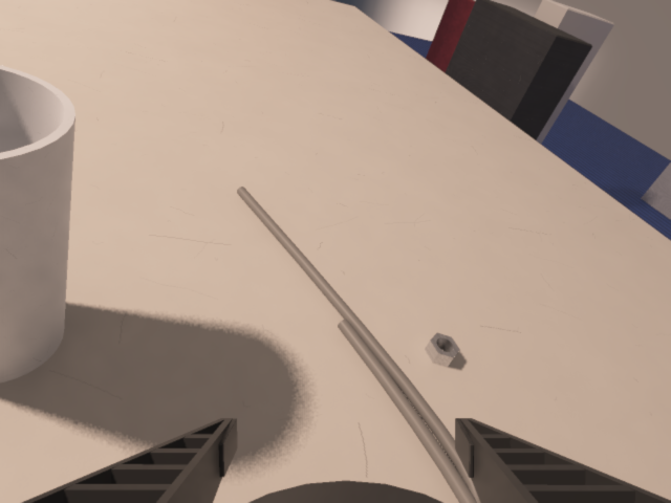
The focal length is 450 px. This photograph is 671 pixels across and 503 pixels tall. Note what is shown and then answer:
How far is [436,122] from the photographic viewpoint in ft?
1.931

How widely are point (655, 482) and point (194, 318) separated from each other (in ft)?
0.842

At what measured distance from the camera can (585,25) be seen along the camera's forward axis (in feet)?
4.899

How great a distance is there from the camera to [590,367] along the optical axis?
0.294 meters

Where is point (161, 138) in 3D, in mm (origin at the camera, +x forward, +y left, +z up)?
(361, 139, 90)

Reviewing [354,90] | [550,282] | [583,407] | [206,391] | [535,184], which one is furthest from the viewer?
[354,90]

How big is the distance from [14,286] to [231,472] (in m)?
0.105

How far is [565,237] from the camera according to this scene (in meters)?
0.432

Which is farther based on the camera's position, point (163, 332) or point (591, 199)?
point (591, 199)

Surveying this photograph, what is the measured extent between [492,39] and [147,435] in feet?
5.136

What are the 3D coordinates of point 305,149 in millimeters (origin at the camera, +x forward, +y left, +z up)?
(419, 28, 95)

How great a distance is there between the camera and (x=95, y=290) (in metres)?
0.229

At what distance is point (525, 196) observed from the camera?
48.2 centimetres

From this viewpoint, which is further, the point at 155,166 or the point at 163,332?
the point at 155,166

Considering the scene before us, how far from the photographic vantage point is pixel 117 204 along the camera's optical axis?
0.284m

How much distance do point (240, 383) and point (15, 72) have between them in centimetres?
15.2

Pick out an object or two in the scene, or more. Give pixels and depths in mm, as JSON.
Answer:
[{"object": "nut", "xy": [445, 346], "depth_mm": 265}]

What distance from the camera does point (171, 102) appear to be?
415mm
